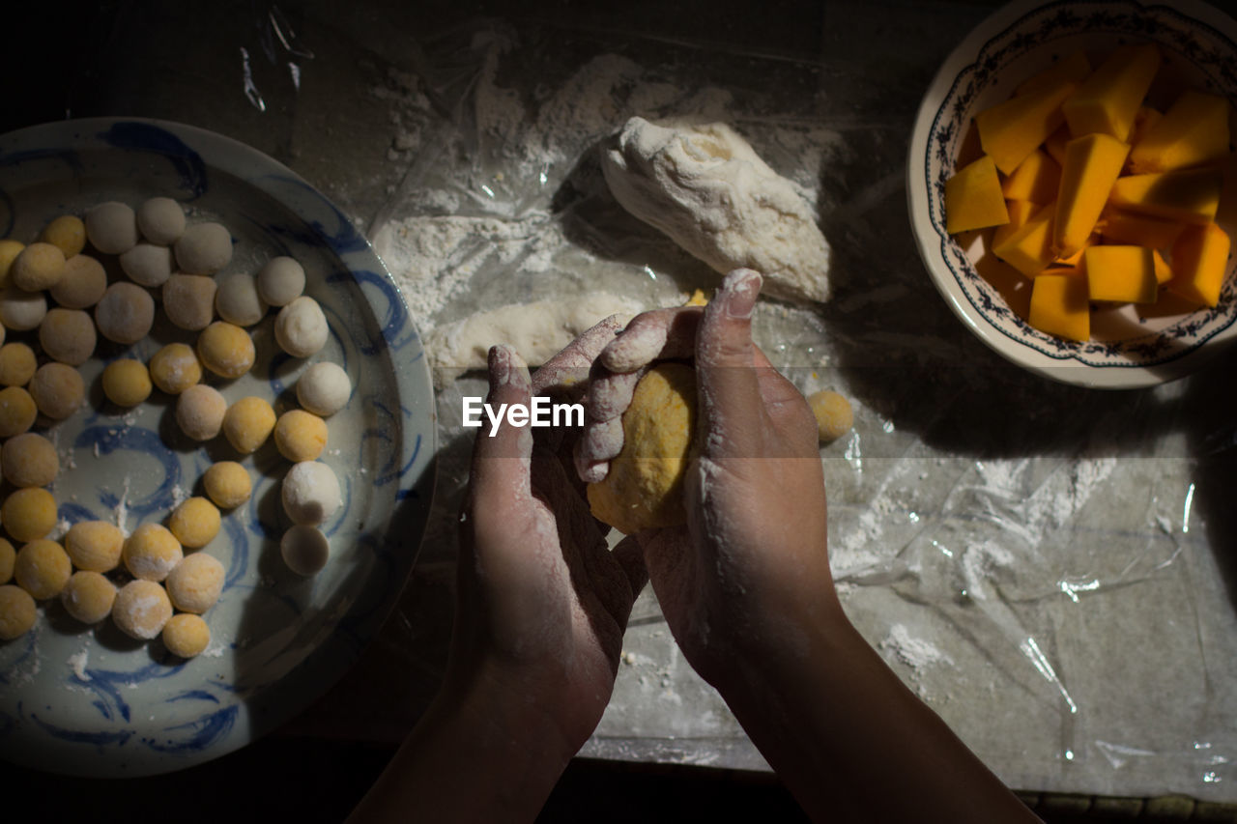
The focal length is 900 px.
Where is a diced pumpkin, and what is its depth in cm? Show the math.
Location: (1085, 188)
Endpoints: (1060, 256), (1104, 135)
Span in the image = √((1104 - 1060)² + (256 - 135)²) = 129 px
Actual span ≈ 5.0 cm
Depth = focal length × actual span / span in the image = 900 × 5.0 / 129 = 34.9 cm
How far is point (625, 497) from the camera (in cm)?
30.6
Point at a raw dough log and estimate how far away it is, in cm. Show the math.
Location: (720, 204)
Endpoints: (618, 137), (826, 273)
Span in the image = √((826 - 618)² + (273 - 137)²) = 249 px
Actual span ≈ 10.9 cm
Depth = focal length × actual span / span in the image = 900 × 10.9 / 249 = 39.4 cm
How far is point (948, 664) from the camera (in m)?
0.42
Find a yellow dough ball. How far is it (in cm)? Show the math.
Location: (650, 454)
Endpoints: (626, 533), (679, 364)
Span in the image = √((679 - 626)² + (533 - 364)²) = 177 px
Actual span ≈ 5.9 cm
Depth = focal length × actual span / span in the image = 900 × 5.9 / 177 = 30.0 cm
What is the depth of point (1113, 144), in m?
0.35
